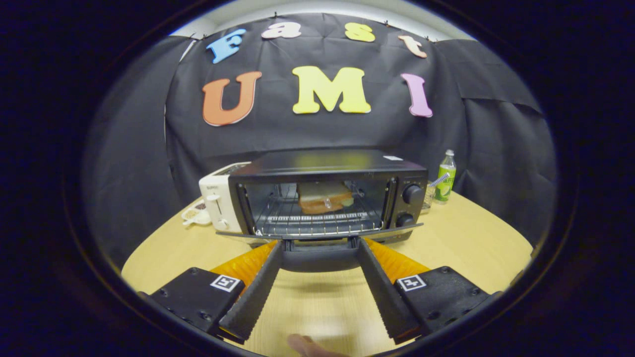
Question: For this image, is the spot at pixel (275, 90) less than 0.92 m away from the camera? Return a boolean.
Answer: true

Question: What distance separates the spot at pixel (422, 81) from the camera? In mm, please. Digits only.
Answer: 588

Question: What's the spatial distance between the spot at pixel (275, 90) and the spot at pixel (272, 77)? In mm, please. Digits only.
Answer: 100

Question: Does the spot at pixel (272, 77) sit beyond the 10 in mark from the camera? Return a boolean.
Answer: true

